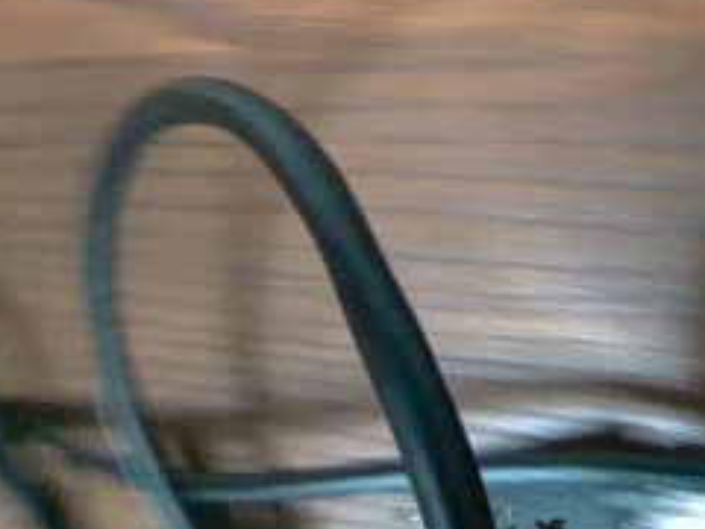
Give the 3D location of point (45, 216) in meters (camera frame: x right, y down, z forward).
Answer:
(-0.057, -0.009, 0.190)

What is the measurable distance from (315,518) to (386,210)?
5.3cm

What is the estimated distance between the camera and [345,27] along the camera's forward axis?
0.153m

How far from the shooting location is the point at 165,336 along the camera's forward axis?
17.6 cm

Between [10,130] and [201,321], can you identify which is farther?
[10,130]

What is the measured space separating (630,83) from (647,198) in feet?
0.053

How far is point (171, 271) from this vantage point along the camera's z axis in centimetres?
17.4

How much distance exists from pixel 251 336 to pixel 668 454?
73 mm

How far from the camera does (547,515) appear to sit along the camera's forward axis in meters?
0.139

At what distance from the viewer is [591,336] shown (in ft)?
0.441

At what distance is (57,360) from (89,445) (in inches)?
0.69

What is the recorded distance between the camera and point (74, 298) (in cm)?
18.7

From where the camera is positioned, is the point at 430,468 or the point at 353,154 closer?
the point at 430,468

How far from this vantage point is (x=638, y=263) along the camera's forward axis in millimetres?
130

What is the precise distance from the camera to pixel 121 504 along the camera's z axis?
0.184 m

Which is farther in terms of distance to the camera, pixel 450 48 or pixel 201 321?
pixel 201 321

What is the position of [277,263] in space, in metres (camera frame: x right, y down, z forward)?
(-0.012, 0.000, 0.162)

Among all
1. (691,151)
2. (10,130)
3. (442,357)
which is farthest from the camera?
(10,130)

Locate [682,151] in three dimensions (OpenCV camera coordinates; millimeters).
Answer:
(45, -16, 126)

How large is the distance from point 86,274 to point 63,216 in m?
0.012

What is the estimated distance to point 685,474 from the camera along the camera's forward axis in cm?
12.8

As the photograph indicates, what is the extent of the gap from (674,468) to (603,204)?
0.039m

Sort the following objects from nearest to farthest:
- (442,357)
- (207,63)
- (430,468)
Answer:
(430,468) < (442,357) < (207,63)
